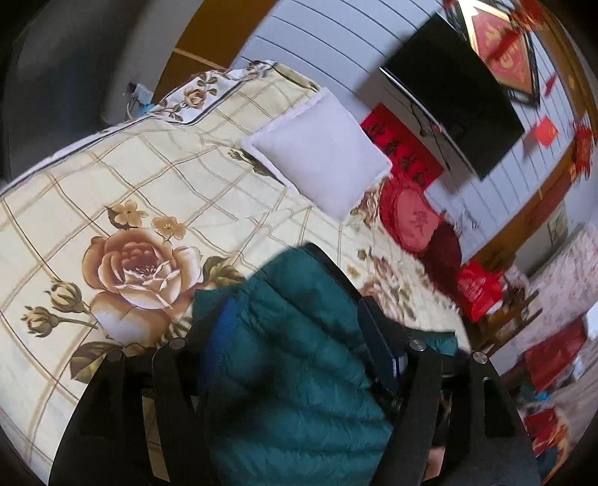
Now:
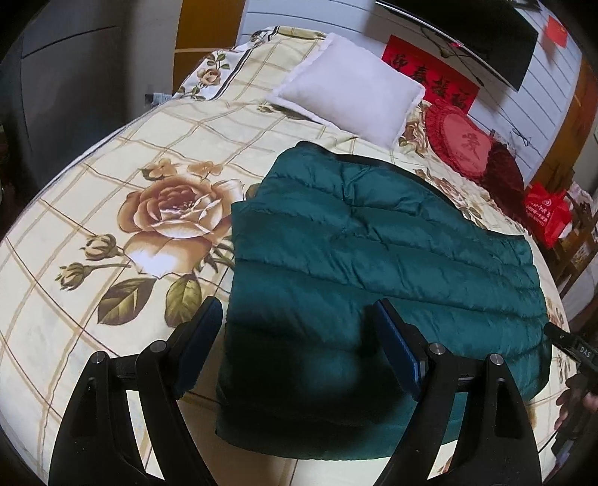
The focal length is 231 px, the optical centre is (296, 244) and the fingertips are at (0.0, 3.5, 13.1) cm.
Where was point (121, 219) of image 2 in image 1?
[85, 269]
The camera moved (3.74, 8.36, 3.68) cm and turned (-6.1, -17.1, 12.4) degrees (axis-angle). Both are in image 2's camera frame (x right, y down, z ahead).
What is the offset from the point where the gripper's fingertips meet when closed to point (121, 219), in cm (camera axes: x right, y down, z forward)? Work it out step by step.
Same point in image 1: (85, 269)
Lens distortion: too large to triangulate
Estimated depth ≈ 22.3 cm
Right of the camera ≈ -21.5 cm
Down from the camera ≈ -3.1 cm
From the fingertips = (right, down, depth) − fingertips = (-21.5, -3.1, 22.3) − (0.0, 3.5, 13.1) = (-21.5, -6.6, 9.2) cm
Would closing now pinch that exact spot? no
